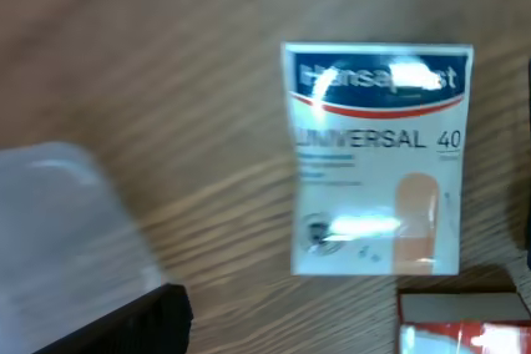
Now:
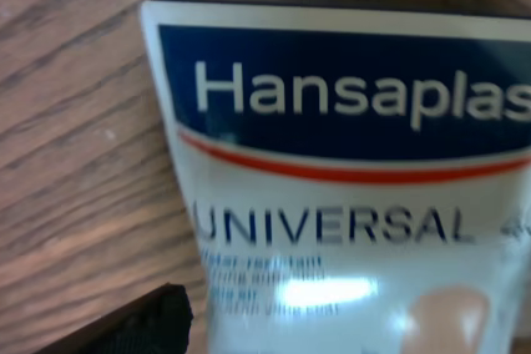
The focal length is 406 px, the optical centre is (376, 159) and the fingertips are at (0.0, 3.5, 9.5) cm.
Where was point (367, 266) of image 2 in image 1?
[375, 160]
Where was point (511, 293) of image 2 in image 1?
[452, 183]
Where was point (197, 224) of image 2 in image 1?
[298, 138]
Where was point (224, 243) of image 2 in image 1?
[309, 147]
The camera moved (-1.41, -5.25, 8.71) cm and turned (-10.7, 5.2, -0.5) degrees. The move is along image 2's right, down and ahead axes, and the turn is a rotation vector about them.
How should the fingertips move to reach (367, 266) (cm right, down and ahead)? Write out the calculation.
Match in image 1: (375, 160)
Lens distortion: small
With the camera's turn undone = (375, 160) rotated by (10.7, -5.2, 0.5) degrees = (338, 83)
Shift in y = 83 - 266 = -183 px
Pixels from centre = 83 - 159 = -76 px
Depth = (focal length * move down - pixels from centre * move ahead) / shift = (406 * (-5.25) - (-76) * 8.71) / (-183) = (-2131.5 - (-661.96)) / (-183) = -1469.54 / (-183) = 8.0 cm
Right of the camera = (x - centre x) * depth / focal length = (367 - 376) * 8.0 / 406 = -0.2 cm
Down from the camera = (y - centre y) * depth / focal length = (266 - 159) * 8.0 / 406 = 2.1 cm
From the fingertips = (right, down, depth) - fingertips = (-0.2, 2.1, 8.0) - (0.0, 3.5, 9.5) = (-0.2, -1.4, -1.5) cm
Between the fingers? no
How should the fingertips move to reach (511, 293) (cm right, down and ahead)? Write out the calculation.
Match in image 1: (452, 183)
Lens distortion: small
With the camera's turn undone = (452, 183) rotated by (10.7, -5.2, 0.5) degrees = (415, 107)
Shift in y = 107 - 293 = -186 px
Pixels from centre = 107 - 159 = -52 px
Depth = (focal length * move down - pixels from centre * move ahead) / shift = (406 * (-5.25) - (-52) * 8.71) / (-186) = (-2131.5 - (-452.92)) / (-186) = -1678.58 / (-186) = 9.0 cm
Right of the camera = (x - centre x) * depth / focal length = (511 - 376) * 9.0 / 406 = 3.0 cm
Down from the camera = (y - centre y) * depth / focal length = (293 - 159) * 9.0 / 406 = 3.0 cm
From the fingertips = (right, down, depth) - fingertips = (3.0, 3.0, 9.0) - (0.0, 3.5, 9.5) = (3.0, -0.5, -0.5) cm
Between the fingers? maybe
